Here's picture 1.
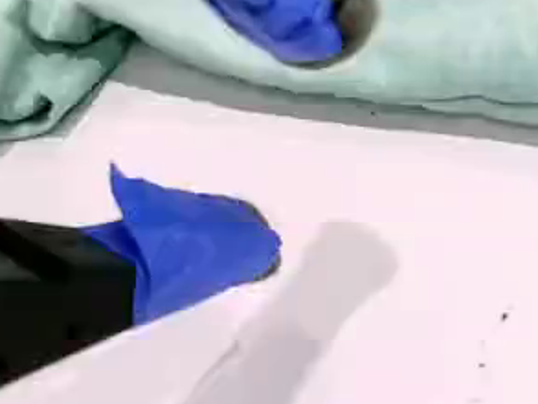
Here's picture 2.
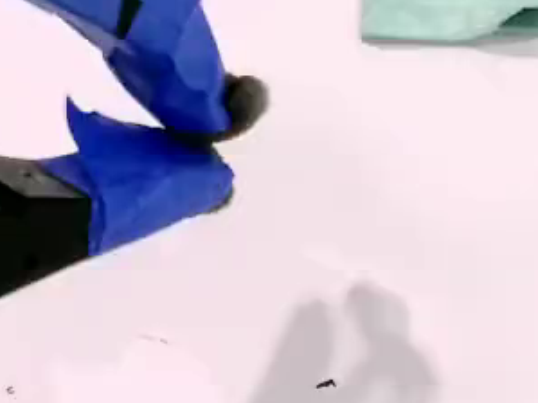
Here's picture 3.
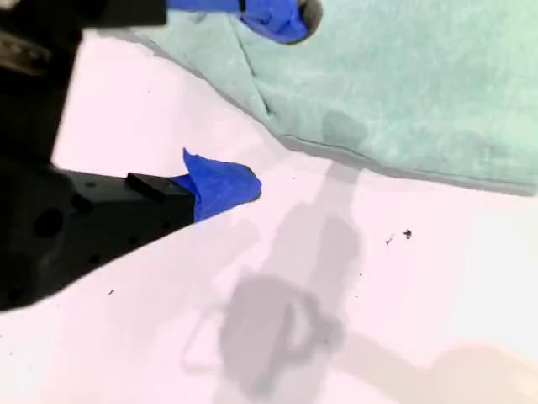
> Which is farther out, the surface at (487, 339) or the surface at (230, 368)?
surface at (230, 368)
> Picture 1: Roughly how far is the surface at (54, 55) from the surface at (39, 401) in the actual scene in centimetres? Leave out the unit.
11.3
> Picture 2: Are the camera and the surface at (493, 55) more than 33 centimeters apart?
no
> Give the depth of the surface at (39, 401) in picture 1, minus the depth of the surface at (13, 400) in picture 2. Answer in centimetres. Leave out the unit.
-9.8
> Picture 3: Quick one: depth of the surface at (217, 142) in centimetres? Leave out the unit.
21.7
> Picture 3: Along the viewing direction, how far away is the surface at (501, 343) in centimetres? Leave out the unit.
12.7
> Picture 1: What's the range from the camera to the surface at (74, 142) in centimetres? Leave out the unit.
21.8
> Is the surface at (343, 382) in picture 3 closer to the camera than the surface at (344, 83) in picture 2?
yes
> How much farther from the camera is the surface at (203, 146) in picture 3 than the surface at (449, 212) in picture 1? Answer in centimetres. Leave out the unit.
6.0
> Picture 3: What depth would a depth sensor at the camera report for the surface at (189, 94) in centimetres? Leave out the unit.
24.1
